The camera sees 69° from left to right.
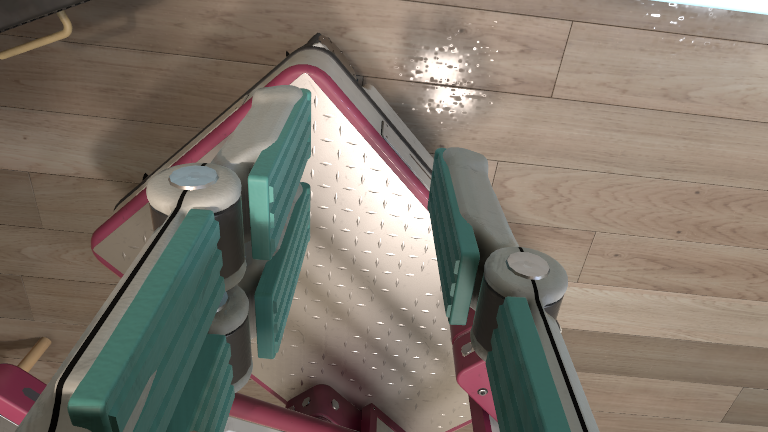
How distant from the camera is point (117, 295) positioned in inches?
2.65

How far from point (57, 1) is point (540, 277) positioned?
0.705 m

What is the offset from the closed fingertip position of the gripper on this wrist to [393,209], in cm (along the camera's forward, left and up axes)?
(76.8, -1.9, 0.9)

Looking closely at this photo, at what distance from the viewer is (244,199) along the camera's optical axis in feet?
0.343

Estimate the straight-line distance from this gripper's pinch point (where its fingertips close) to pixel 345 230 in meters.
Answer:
0.793

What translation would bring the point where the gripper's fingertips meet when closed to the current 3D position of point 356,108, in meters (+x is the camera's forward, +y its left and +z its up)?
(0.691, 0.037, 0.157)

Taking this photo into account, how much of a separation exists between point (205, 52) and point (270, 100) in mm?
975

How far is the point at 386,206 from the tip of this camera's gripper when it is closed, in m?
0.766

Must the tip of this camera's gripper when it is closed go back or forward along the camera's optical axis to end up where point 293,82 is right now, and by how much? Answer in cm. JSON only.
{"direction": "forward", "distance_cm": 66.0}

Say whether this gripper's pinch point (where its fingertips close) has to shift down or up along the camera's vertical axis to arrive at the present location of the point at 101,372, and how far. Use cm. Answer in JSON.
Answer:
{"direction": "down", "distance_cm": 1.8}

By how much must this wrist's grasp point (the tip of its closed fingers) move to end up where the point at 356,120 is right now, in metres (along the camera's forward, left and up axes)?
(0.691, 0.037, 0.139)

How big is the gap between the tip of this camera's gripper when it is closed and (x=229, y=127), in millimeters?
747

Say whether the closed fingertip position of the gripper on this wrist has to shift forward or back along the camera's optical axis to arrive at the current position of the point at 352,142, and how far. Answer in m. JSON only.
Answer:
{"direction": "forward", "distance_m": 0.707}

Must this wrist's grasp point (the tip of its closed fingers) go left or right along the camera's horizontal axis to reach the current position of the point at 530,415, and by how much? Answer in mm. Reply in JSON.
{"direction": "right", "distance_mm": 23}

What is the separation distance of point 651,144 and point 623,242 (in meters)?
0.233

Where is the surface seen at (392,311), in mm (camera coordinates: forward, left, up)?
(1015, -16, -174)

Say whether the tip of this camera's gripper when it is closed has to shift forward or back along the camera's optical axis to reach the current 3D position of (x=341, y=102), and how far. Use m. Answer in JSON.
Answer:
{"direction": "forward", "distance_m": 0.677}

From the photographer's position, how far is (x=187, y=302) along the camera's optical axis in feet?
0.244

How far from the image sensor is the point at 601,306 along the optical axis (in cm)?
131.0

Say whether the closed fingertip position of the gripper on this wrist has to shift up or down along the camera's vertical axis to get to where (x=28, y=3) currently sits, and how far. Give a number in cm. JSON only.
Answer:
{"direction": "up", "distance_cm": 23.7}
